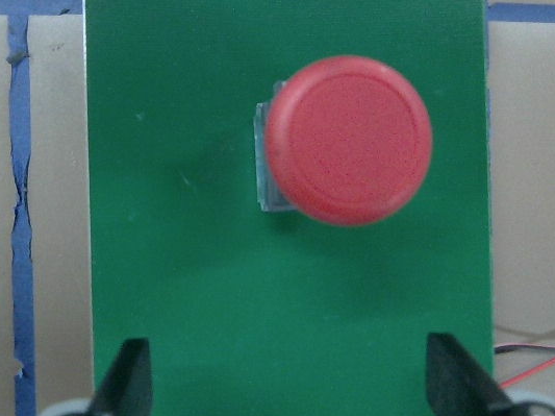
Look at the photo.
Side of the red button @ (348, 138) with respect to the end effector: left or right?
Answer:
right
